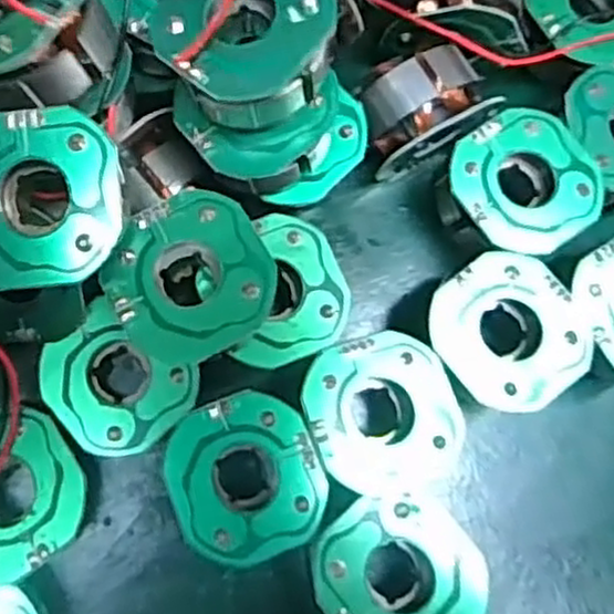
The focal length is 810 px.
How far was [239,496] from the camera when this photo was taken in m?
0.173

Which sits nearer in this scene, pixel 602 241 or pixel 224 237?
pixel 224 237

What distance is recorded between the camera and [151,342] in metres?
0.148

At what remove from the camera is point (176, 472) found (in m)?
0.165

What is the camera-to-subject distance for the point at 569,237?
18.5cm

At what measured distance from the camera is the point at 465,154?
185 mm

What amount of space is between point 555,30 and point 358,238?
6.6cm

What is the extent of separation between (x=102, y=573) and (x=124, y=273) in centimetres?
7.1

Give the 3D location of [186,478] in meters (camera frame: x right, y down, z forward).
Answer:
(-0.025, 0.033, 0.165)

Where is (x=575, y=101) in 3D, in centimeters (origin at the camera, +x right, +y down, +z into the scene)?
(5.9, -4.7, 19.2)

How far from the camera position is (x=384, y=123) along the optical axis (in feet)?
0.594

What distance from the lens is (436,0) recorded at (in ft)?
0.616

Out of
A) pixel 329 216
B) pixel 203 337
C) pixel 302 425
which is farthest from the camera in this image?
pixel 329 216

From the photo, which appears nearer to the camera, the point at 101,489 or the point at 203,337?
the point at 203,337

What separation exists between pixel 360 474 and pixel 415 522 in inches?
0.53

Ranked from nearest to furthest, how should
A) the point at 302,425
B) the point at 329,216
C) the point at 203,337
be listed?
the point at 203,337
the point at 302,425
the point at 329,216

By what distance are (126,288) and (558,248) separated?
9.3 cm

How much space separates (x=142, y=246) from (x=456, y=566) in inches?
3.37

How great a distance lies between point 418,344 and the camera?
0.178m

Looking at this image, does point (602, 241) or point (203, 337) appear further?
point (602, 241)

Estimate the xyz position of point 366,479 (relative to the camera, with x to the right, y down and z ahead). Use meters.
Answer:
(0.010, 0.033, 0.172)

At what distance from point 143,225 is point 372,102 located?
0.206 feet

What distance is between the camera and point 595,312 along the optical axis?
0.605 ft
